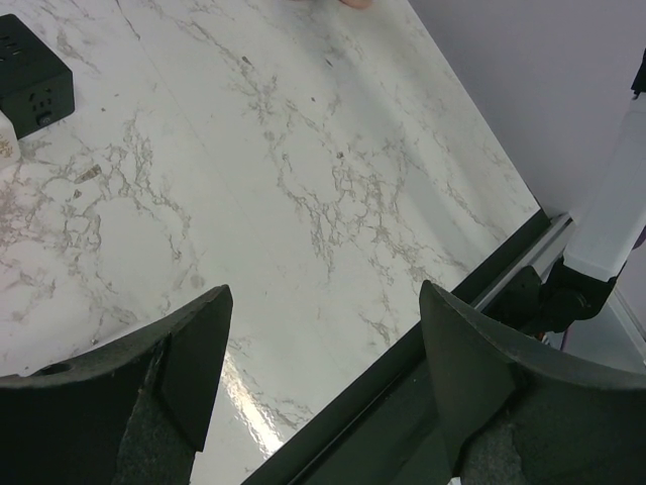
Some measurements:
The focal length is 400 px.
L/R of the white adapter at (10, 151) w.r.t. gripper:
left
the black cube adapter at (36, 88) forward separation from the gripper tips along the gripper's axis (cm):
20.4
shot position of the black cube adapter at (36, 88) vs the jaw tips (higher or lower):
higher
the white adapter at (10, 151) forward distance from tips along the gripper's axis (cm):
17.0
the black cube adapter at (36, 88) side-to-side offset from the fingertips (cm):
left 22.3
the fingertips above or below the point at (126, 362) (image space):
above
